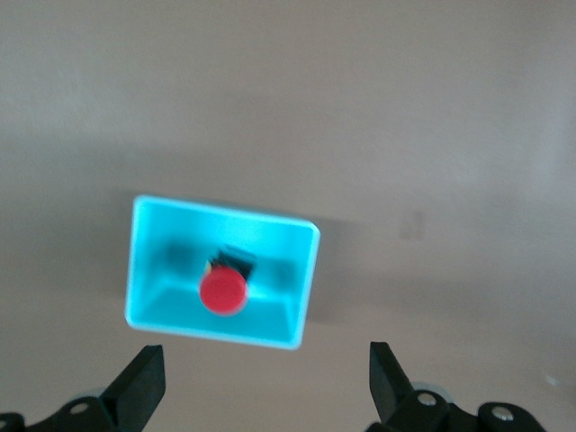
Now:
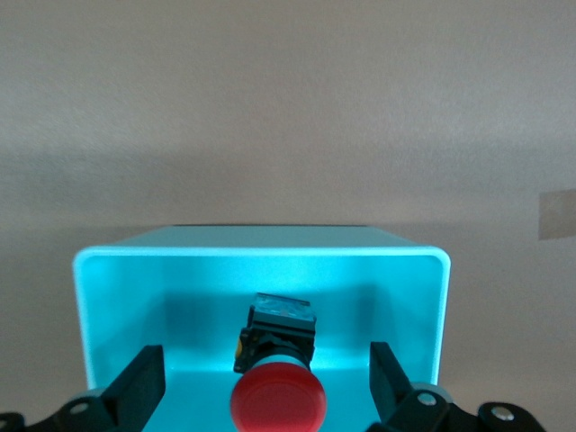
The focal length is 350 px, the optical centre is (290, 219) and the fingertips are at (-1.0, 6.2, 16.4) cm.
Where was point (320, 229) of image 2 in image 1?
[264, 209]
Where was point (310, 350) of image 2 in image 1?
[247, 276]
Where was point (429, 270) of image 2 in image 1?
[308, 237]
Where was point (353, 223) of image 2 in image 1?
[285, 209]
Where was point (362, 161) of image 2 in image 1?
[295, 172]
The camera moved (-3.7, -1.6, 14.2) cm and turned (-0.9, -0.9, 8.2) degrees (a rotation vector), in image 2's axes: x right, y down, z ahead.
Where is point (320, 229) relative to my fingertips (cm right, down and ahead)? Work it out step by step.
Same point in image 1: (264, 209)
Lens distortion: small
With the camera's turn undone = (264, 209) rotated by (0.9, 0.9, -8.2) degrees = (268, 207)
Parallax in x = 268 - 320 = -52 px
Pixels from centre = 268 - 290 = -22 px
Depth = (focal length × move right - pixels from centre × move ahead) / parallax = (350 × (-3.7) - (-22) × 14.2) / (-52) = (-1295 - (-312.4)) / (-52) = -982.6 / (-52) = 18.9 cm
Right of the camera = (x - centre x) × depth / focal length = (320 - 290) × 18.9 / 350 = 1.6 cm
Down from the camera = (y - centre y) × depth / focal length = (229 - 219) × 18.9 / 350 = 0.5 cm
From the fingertips = (right, down, depth) - fingertips = (1.6, 0.5, 18.9) - (-1.0, 6.2, 16.4) = (2.6, -5.7, 2.5) cm
Is that point where the fingertips would close? no
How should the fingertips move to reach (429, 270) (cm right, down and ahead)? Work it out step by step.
Same point in image 1: (308, 237)
Lens distortion: small
With the camera's turn undone = (308, 237) rotated by (0.9, 0.9, -8.2) degrees = (315, 228)
Parallax in x = 315 - 429 = -114 px
Pixels from centre = 315 - 290 = 25 px
Depth = (focal length × move right - pixels from centre × move ahead) / parallax = (350 × (-3.7) - 25 × 14.2) / (-114) = (-1295 - 355) / (-114) = -1650 / (-114) = 14.5 cm
Right of the camera = (x - centre x) × depth / focal length = (429 - 290) × 14.5 / 350 = 5.8 cm
Down from the camera = (y - centre y) × depth / focal length = (270 - 219) × 14.5 / 350 = 2.1 cm
From the fingertips = (right, down, depth) - fingertips = (5.8, 2.1, 14.5) - (-1.0, 6.2, 16.4) = (6.8, -4.1, -1.9) cm
Is that point where the fingertips would close? no
